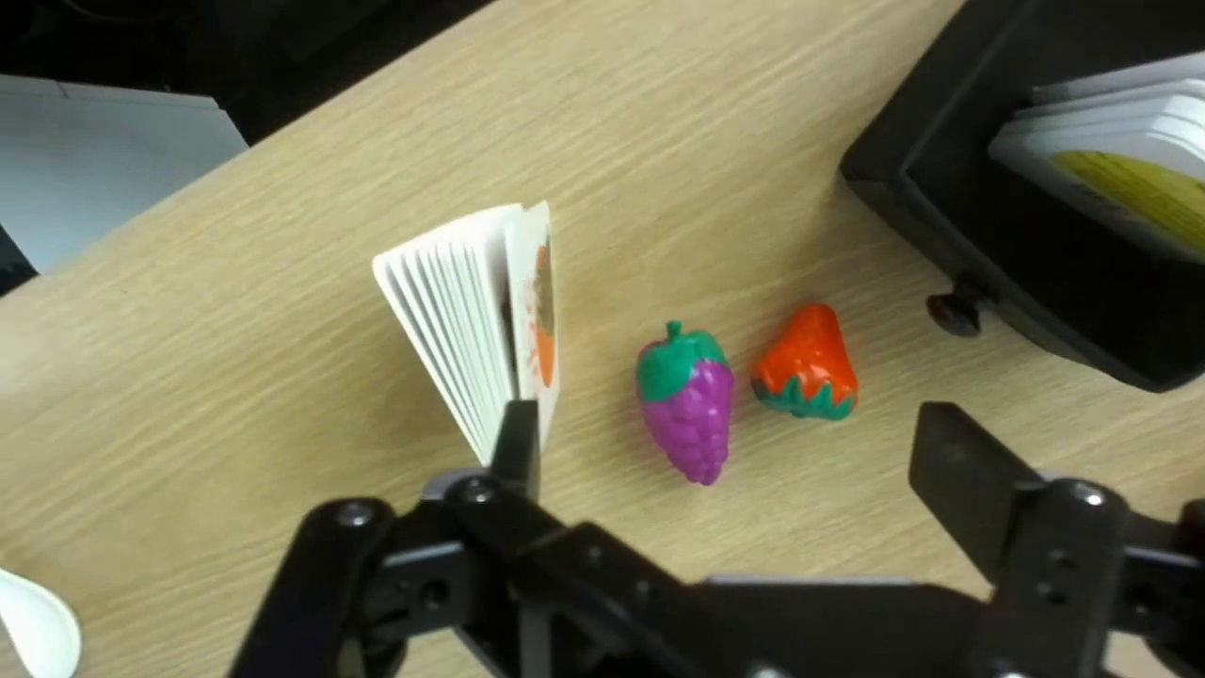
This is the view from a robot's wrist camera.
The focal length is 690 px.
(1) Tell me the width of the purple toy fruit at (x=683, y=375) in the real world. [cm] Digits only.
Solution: 4
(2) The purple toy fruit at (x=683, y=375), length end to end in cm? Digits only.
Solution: 6
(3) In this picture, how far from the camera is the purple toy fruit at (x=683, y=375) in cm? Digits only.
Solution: 29
